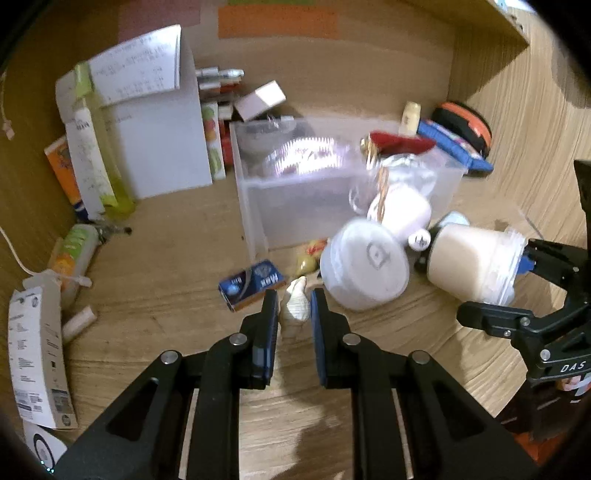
* **pale shell visible:** Yes.
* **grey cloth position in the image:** Not in this picture.
* **desk position in the image:** (166, 259)
